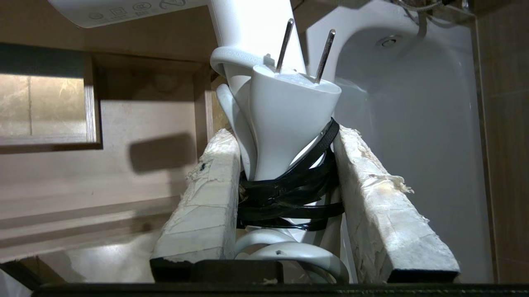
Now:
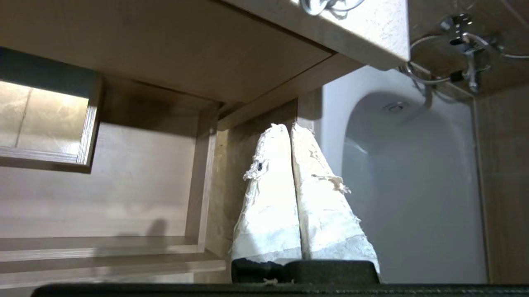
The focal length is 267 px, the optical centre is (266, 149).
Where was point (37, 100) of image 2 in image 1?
[38, 87]
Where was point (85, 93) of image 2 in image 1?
[79, 74]
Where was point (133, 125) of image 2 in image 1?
[131, 98]
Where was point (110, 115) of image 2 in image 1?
[108, 92]
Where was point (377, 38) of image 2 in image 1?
out of view
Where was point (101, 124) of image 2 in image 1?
[102, 102]
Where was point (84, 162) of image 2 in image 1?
[94, 139]
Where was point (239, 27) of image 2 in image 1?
out of view
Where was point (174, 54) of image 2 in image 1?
[150, 23]
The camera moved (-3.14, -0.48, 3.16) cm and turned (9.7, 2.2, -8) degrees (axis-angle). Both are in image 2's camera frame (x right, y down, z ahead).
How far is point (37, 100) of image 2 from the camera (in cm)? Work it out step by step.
In image 1: (38, 87)
Lens distortion: small
Corrected for the turn = (38, 87) rotated by (-9.7, -2.2, 8) degrees = (36, 100)
Shift in x = 36 - 37 = -1 px, too small to triangulate
Depth ≈ 54.4 cm
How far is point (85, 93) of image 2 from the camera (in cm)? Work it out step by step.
In image 1: (79, 74)
Lens distortion: small
Corrected for the turn = (79, 74) rotated by (-9.7, -2.2, 8) degrees = (80, 94)
Shift in x = 80 - 85 = -5 px, too small to triangulate
Depth ≈ 58.3 cm
